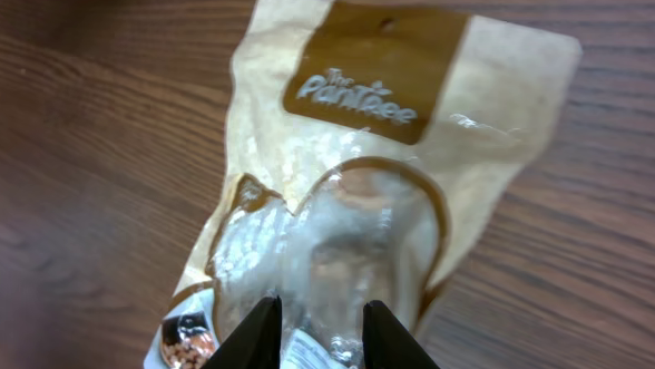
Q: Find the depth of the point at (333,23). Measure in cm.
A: 17.9
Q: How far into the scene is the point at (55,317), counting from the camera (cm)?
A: 29.3
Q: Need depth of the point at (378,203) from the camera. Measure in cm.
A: 16.1
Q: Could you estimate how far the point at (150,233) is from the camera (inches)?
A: 9.6
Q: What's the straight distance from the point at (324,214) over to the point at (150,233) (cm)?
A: 14.0
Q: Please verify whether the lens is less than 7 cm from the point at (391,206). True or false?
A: False.
